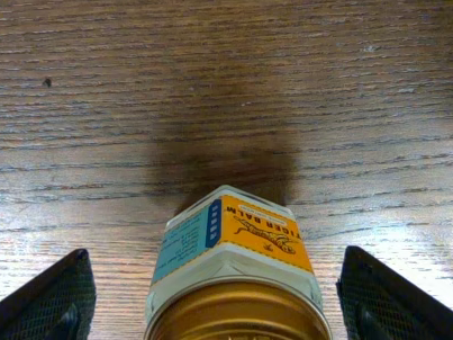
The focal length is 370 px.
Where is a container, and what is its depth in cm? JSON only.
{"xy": [235, 287], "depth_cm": 7.0}
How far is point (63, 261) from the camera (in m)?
0.08
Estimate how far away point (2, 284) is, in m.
0.12
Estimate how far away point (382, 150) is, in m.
0.11
